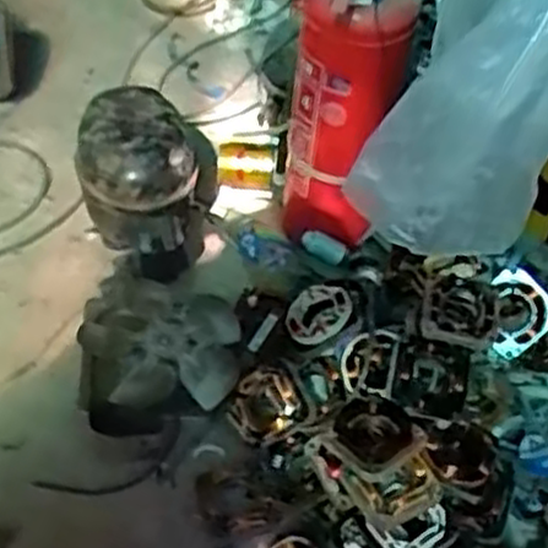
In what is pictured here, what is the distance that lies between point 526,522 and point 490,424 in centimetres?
11.8

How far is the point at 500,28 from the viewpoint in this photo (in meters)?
0.582

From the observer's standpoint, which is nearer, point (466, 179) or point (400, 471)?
point (466, 179)

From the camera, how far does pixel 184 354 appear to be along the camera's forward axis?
3.247 feet

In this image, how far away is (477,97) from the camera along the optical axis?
0.605 metres

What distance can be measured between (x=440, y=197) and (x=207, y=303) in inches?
19.18

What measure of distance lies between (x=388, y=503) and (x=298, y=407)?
0.486 ft

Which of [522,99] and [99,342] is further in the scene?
[99,342]

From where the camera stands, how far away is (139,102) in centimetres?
107.5

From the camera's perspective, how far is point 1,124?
129.2 centimetres

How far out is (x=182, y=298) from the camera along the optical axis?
1.092 m

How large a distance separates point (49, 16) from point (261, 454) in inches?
35.15

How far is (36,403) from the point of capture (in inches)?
39.84

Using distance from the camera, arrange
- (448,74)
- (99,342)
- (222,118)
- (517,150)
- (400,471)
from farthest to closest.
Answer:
1. (222,118)
2. (99,342)
3. (400,471)
4. (448,74)
5. (517,150)

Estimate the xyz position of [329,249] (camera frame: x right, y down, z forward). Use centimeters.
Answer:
(7.1, -3.1, 114.7)

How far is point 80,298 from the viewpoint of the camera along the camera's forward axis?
1.089 m

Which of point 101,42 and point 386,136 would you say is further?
point 101,42

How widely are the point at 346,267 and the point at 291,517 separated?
0.347m

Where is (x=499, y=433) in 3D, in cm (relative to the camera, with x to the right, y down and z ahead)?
(25.1, 17.8, 97.1)

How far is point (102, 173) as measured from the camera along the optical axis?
105.7cm

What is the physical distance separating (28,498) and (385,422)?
1.294ft

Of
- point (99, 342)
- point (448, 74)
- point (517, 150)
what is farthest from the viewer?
point (99, 342)

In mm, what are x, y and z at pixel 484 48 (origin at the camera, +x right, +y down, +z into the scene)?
(139, -148, 600)
